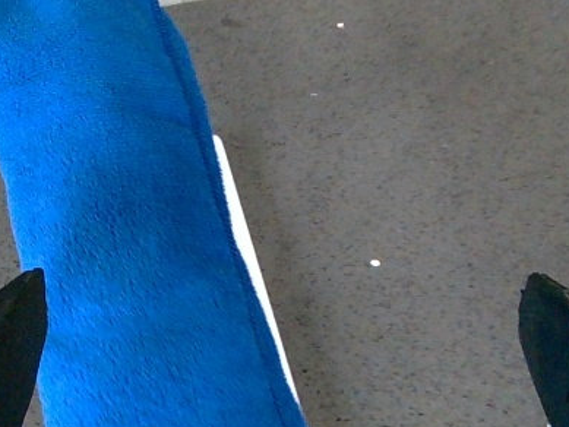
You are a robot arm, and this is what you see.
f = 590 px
please estimate depth for the spot at (151, 135) 9.4 in.
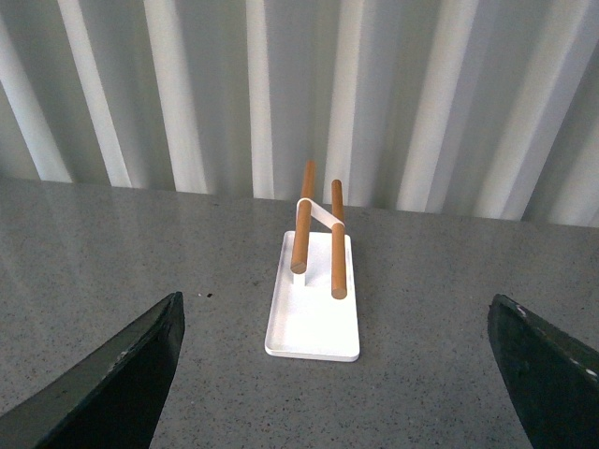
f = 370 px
please estimate depth for the spot at (395, 224) 26.7 in.
